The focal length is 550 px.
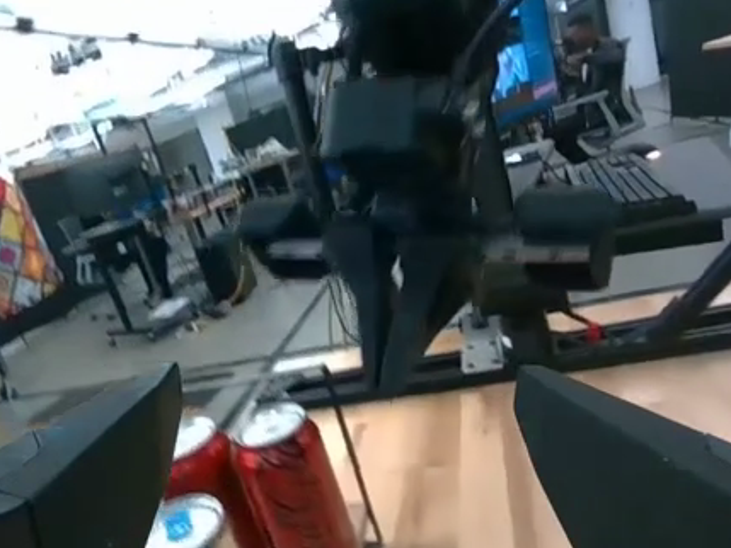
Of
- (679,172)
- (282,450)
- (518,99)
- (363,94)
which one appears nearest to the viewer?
(363,94)

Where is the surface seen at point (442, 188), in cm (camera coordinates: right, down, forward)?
(3.6, -4.1, 27.2)

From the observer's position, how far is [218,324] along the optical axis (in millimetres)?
4109

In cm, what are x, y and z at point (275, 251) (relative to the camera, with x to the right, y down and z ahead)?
(-5.2, -1.3, 31.2)

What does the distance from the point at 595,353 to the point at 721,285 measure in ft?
0.464

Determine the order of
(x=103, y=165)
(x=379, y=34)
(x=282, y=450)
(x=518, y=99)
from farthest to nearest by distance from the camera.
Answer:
(x=103, y=165), (x=518, y=99), (x=282, y=450), (x=379, y=34)

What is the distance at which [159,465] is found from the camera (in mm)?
89

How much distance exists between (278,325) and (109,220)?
159.8cm

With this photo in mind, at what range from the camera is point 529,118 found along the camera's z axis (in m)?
1.303

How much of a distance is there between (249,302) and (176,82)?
2.311 metres

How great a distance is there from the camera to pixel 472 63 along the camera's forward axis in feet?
0.973

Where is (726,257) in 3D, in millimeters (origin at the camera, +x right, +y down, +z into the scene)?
(372, -16, 619)

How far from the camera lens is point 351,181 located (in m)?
0.270

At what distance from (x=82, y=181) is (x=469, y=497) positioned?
4141 mm

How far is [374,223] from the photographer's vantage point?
27.6cm

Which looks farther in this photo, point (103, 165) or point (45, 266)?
point (45, 266)

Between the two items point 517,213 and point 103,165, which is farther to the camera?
point 103,165

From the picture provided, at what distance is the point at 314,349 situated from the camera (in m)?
3.158

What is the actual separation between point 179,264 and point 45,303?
1388 millimetres

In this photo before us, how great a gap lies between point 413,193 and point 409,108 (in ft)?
0.157

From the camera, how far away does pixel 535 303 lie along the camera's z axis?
0.688 metres

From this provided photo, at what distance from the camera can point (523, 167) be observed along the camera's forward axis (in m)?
1.231

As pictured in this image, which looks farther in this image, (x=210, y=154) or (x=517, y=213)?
(x=210, y=154)
